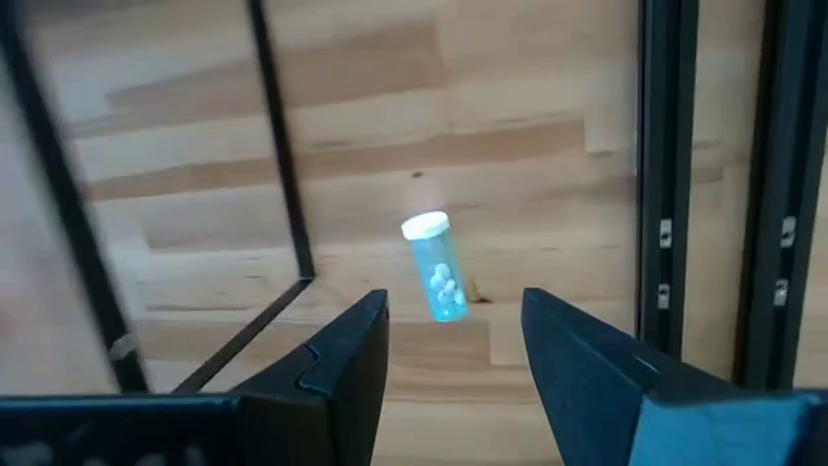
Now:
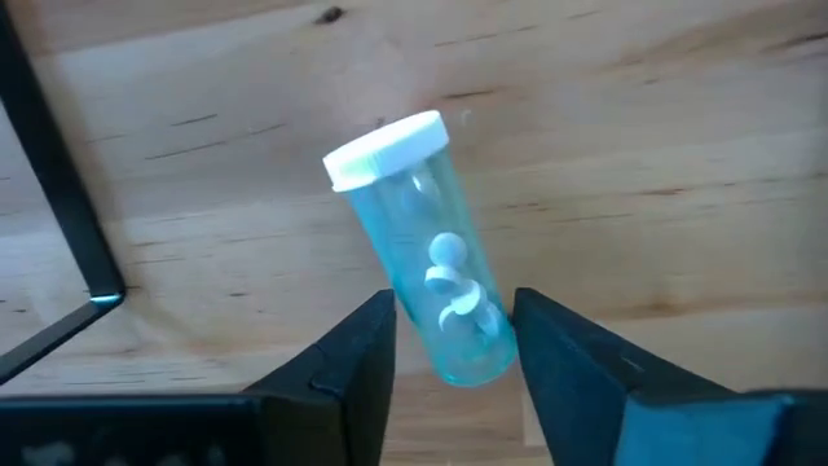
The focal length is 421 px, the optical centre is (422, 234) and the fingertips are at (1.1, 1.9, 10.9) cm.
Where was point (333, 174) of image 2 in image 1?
[405, 232]
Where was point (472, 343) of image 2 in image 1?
[451, 306]
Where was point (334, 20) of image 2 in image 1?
[418, 176]
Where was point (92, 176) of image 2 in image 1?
[311, 227]
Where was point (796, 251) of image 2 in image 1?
[602, 277]
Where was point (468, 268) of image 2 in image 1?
[450, 276]
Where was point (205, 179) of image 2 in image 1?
[357, 230]
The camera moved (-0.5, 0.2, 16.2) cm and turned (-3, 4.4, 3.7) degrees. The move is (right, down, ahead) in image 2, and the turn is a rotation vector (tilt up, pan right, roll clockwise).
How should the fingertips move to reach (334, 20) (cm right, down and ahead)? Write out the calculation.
Same point in image 1: (418, 176)
Lens distortion: small
Corrected for the turn = (418, 176) rotated by (3, -4.4, -3.7) degrees = (381, 155)
Shift in y = 155 − 20 = 135 px
Pixels from centre = 155 − 234 = -79 px
Depth = (focal length × move down − pixels from centre × move ahead) ÷ shift = (421 × 0.2 − (-79) × 16.2) ÷ 135 = (84.2 − (-1279.8)) ÷ 135 = 1364 ÷ 135 = 10.1 cm
Right of the camera = (x − centre x) × depth ÷ focal length = (334 − 422) × 10.1 ÷ 421 = -2.1 cm
Down from the camera = (y − centre y) × depth ÷ focal length = (20 − 234) × 10.1 ÷ 421 = -5.1 cm
Offset = (right, down, depth) − fingertips = (-2.1, -5.1, 10.1) − (1.1, 1.9, 10.9) = (-3.2, -7.0, -0.8) cm
Between the fingers? no
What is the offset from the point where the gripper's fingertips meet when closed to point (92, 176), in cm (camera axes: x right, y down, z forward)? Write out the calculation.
Same point in image 1: (311, 227)
Lens distortion: small
Corrected for the turn = (311, 227) rotated by (3, -4.4, -3.7) degrees = (274, 213)
Shift in x = 274 − 92 = 182 px
Pixels from centre = 274 − 422 = -148 px
Depth = (focal length × move right − pixels from centre × move ahead) ÷ shift = (421 × (-0.5) − (-148) × 16.2) ÷ 182 = (-210.5 − (-2397.6)) ÷ 182 = 2187.1 ÷ 182 = 12.0 cm
Right of the camera ≈ -9.6 cm
Down from the camera ≈ -1.7 cm
Offset = (right, down, depth) − fingertips = (-9.6, -1.7, 12.0) − (1.1, 1.9, 10.9) = (-10.7, -3.6, 1.1) cm
Between the fingers? no
